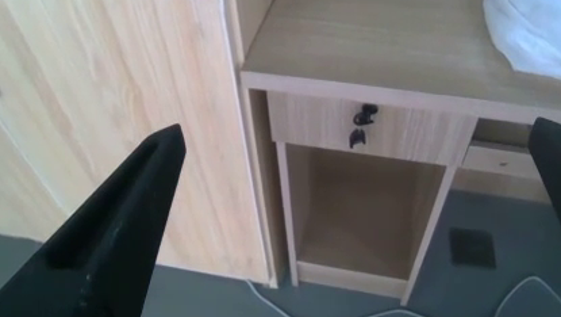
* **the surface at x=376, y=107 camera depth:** 547 mm
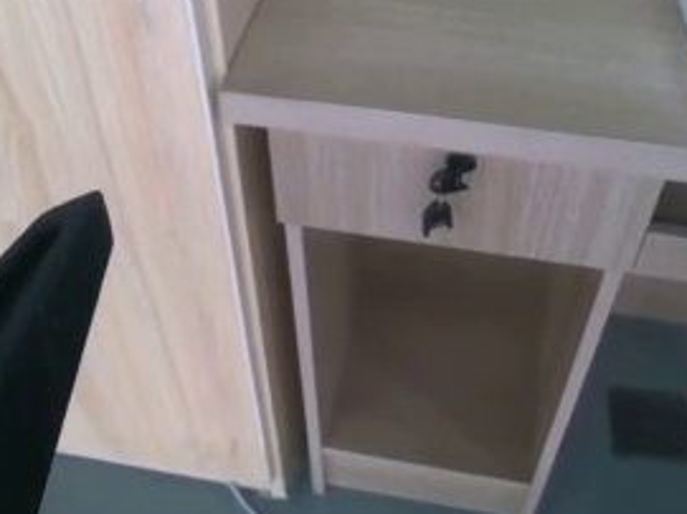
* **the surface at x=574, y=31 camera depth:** 585 mm
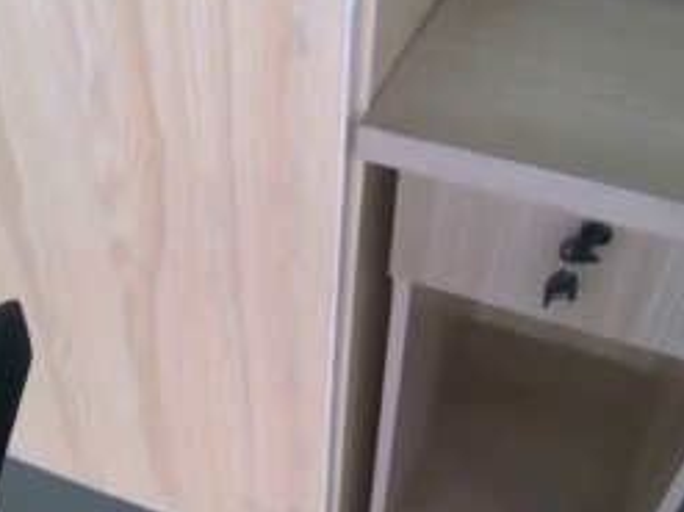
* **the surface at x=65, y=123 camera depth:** 673 mm
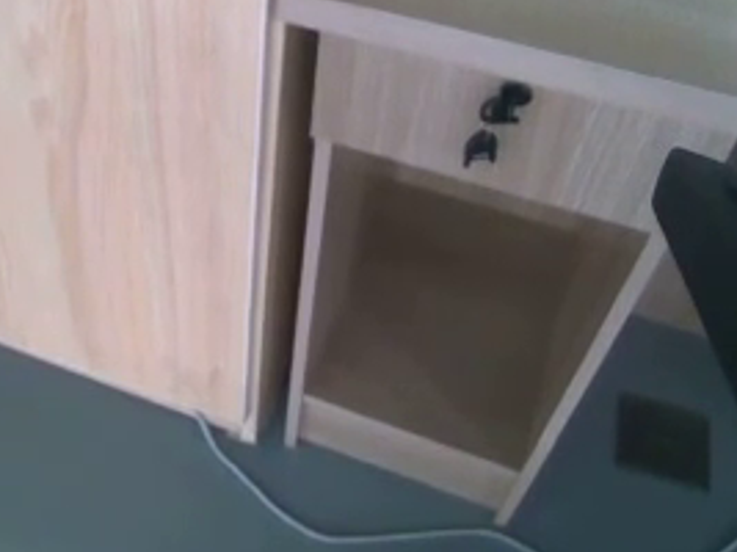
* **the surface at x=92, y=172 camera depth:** 737 mm
